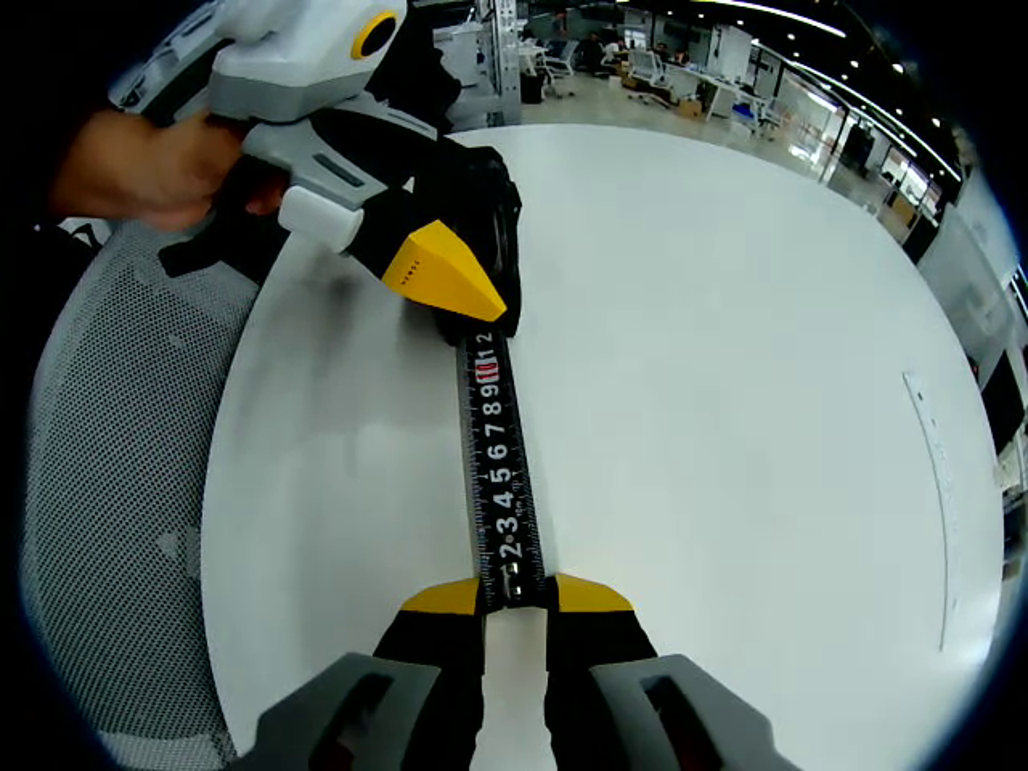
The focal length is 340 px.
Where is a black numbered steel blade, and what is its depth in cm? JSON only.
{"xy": [511, 574], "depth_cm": 10.6}
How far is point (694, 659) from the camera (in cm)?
10.3
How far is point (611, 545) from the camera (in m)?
0.128
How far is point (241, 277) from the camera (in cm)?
21.5
